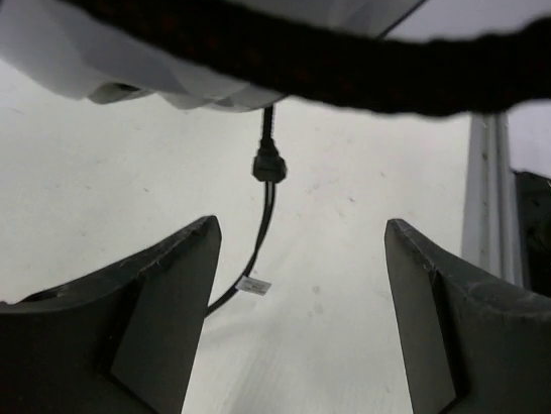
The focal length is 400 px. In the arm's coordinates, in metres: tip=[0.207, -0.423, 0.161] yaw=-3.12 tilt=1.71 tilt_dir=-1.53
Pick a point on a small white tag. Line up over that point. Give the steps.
Small white tag: at (254, 285)
Spot straight below the gripper: (269, 371)
Offset right in the picture ≈ -0.016 m
Offset up in the picture ≈ 0.059 m
Picture right, in the arm's axes = (cos(yaw), sin(yaw)) = (cos(-3.12), sin(-3.12)) = (-1.000, -0.022)
Picture up, in the arm's axes = (-sin(yaw), cos(yaw)) = (0.022, -1.000)
Move = offset right * picture right + offset up * picture up = -0.016 * (-1.000, -0.022) + 0.059 * (0.022, -1.000) = (0.017, -0.059) m
Target = tip + move = (0.207, -0.423) + (0.017, -0.059) = (0.224, -0.482) m
Length of the move = sqrt(0.017^2 + (-0.059)^2) = 0.061 m
Already lined up (within 0.02 m)? 0.061 >= 0.02, so no
